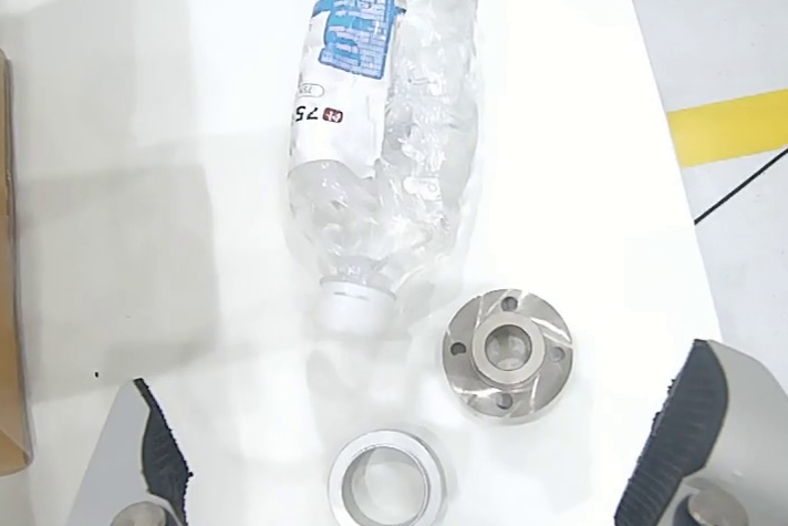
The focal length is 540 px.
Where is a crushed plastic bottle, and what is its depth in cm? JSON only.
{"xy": [389, 107], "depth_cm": 21.5}
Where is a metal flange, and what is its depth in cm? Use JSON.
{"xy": [509, 353], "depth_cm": 24.0}
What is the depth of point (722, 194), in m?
0.859
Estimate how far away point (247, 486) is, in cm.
24.9
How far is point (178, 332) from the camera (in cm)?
26.2
